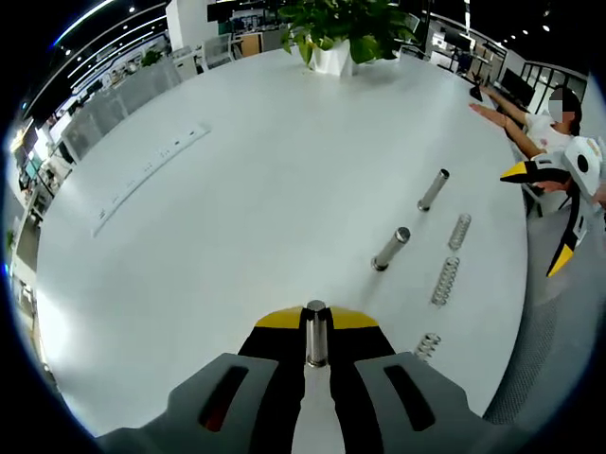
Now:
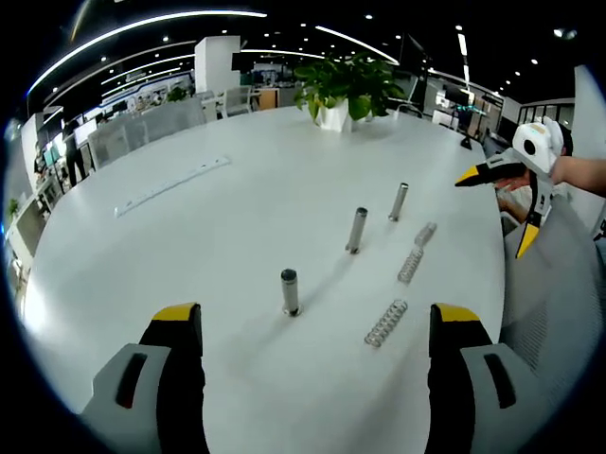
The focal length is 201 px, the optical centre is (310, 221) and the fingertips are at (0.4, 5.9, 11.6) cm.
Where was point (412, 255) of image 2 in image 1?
[449, 265]
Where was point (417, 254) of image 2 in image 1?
[454, 263]
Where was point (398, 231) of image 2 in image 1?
[429, 224]
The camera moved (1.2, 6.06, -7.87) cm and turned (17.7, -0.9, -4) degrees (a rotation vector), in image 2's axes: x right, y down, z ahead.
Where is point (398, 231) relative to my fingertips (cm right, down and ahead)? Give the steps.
Same point in image 1: (429, 224)
Lens distortion: large, but it has little effect on this depth
With the camera's turn undone = (429, 224) rotated by (-17.7, 0.9, 4) degrees = (438, 298)
Disparity in y = 298 - 231 = 67 px
Pixels from centre = 298 - 221 = 77 px
Depth = (focal length * move down - pixels from centre * move ahead) / disparity = (201 * 6.06 - 77 * (-7.87)) / 67 = (1218.06 - (-605.99)) / 67 = 1824.05 / 67 = 27.2 cm
Right of the camera ≈ 12.7 cm
Down from the camera ≈ 1.4 cm
Offset = (right, down, depth) - fingertips = (12.7, 1.4, 27.2) - (0.4, 5.9, 11.6) = (12.3, -4.5, 15.6) cm
Is that point where the fingertips would close? no
